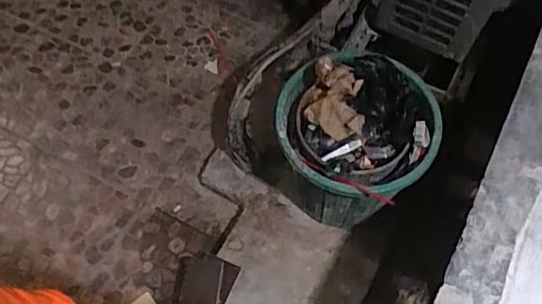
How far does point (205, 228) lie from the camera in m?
1.296

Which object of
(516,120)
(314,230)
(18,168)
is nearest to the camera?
(516,120)

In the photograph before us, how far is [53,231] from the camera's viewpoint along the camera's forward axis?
50.65 inches

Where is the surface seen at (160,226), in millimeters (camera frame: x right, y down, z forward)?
(-264, 179, 1302)

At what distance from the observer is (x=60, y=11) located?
1.521 m

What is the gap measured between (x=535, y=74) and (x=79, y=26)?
115.8 cm

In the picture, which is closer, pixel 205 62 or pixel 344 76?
pixel 344 76

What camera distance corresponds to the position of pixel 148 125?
4.546 ft

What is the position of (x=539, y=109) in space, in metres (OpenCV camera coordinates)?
(0.460, -0.073, 0.937)

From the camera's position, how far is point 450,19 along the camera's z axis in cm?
110.6

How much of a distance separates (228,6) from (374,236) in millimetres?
747

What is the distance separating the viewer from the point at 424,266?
1.507 meters

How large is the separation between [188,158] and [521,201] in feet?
2.564

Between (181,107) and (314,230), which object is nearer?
(314,230)

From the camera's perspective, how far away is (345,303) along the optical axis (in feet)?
3.761

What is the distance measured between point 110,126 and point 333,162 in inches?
25.83

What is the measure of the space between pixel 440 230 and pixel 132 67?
90.5cm

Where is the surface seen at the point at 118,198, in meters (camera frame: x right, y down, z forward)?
(-0.371, 0.113, 1.327)

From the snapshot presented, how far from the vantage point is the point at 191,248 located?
128.0cm

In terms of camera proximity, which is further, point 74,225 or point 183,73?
point 183,73

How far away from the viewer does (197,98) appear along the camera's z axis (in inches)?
56.19

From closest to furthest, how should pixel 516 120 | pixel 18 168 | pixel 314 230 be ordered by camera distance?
pixel 516 120
pixel 314 230
pixel 18 168

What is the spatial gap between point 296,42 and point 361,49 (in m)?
0.160
